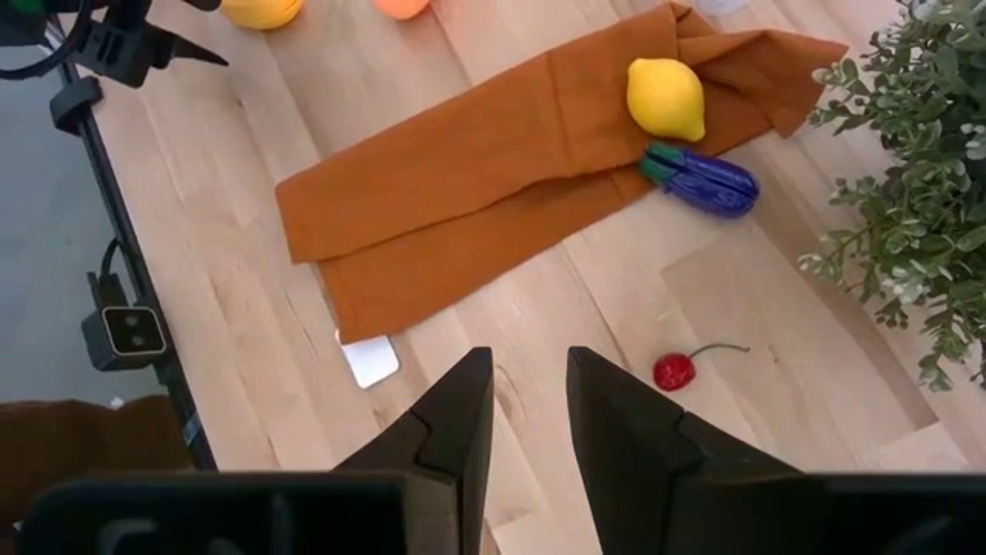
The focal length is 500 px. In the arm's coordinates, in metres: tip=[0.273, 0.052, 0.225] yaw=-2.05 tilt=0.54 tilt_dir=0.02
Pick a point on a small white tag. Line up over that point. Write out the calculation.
Small white tag: pixel (372, 356)
Spot straight below the gripper: (603, 348)
Gap right in the picture ≈ -0.169 m
Gap up in the picture ≈ -0.008 m
Picture right, in the arm's axes = (cos(yaw), sin(yaw)) = (cos(-2.05), sin(-2.05)) = (-0.461, -0.887)
Picture up, in the arm's axes = (-sin(yaw), cos(yaw)) = (0.887, -0.461)
Move = gap right · picture right + gap up · picture up = -0.169 · (-0.461, -0.887) + (-0.008) · (0.887, -0.461) = (0.071, 0.154) m
New position = tip + move = (0.273, 0.052) + (0.071, 0.154) = (0.344, 0.206) m
Distance to move = √(0.071² + 0.154²) = 0.170 m
Lined up to begin with (within 0.02 m)? 0.170 ≥ 0.02, so no
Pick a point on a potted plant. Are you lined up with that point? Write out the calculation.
Potted plant: pixel (912, 252)
Spot straight below the gripper: (603, 348)
Gap right in the picture ≈ 0.126 m
Gap up in the picture ≈ 0.041 m
Picture right, in the arm's axes = (cos(yaw), sin(yaw)) = (cos(-2.05), sin(-2.05)) = (-0.461, -0.887)
Picture up, in the arm's axes = (-sin(yaw), cos(yaw)) = (0.887, -0.461)
Move = gap right · picture right + gap up · picture up = 0.126 · (-0.461, -0.887) + 0.041 · (0.887, -0.461) = (-0.022, -0.131) m
New position = tip + move = (0.273, 0.052) + (-0.022, -0.131) = (0.251, -0.079) m
Distance to move = √((-0.022)² + (-0.131)²) = 0.133 m
Lined up (within 0.02 m)? 0.133 ≥ 0.02, so no
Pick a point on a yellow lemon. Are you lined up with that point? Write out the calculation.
Yellow lemon: pixel (666, 99)
Spot straight below the gripper: (603, 348)
Gap right in the picture ≈ 0.044 m
Gap up in the picture ≈ 0.155 m
Picture right, in the arm's axes = (cos(yaw), sin(yaw)) = (cos(-2.05), sin(-2.05)) = (-0.461, -0.887)
Picture up, in the arm's axes = (-sin(yaw), cos(yaw)) = (0.887, -0.461)
Move = gap right · picture right + gap up · picture up = 0.044 · (-0.461, -0.887) + 0.155 · (0.887, -0.461) = (0.117, -0.110) m
New position = tip + move = (0.273, 0.052) + (0.117, -0.110) = (0.390, -0.058) m
Distance to move = √(0.117² + (-0.110)²) = 0.161 m
Lined up (within 0.02 m)? 0.161 ≥ 0.02, so no
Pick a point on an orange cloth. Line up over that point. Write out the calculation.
Orange cloth: pixel (416, 218)
Spot straight below the gripper: (603, 348)
Gap right in the picture ≈ -0.134 m
Gap up in the picture ≈ 0.096 m
Picture right, in the arm's axes = (cos(yaw), sin(yaw)) = (cos(-2.05), sin(-2.05)) = (-0.461, -0.887)
Picture up, in the arm's axes = (-sin(yaw), cos(yaw)) = (0.887, -0.461)
Move = gap right · picture right + gap up · picture up = -0.134 · (-0.461, -0.887) + 0.096 · (0.887, -0.461) = (0.147, 0.075) m
New position = tip + move = (0.273, 0.052) + (0.147, 0.075) = (0.420, 0.127) m
Distance to move = √(0.147² + 0.075²) = 0.165 m
Lined up to begin with (within 0.02 m)? 0.165 ≥ 0.02, so no
